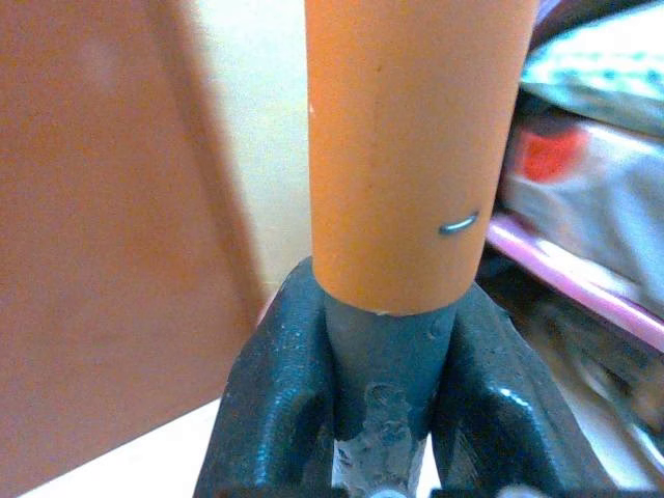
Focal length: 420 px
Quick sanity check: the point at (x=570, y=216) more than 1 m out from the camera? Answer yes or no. No.
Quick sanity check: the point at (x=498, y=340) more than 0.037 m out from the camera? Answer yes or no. Yes.
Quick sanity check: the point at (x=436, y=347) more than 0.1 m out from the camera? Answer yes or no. No.
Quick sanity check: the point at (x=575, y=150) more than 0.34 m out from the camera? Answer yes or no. Yes.
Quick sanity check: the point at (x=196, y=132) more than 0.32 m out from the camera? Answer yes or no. Yes.
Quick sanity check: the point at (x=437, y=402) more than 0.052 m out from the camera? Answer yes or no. Yes.
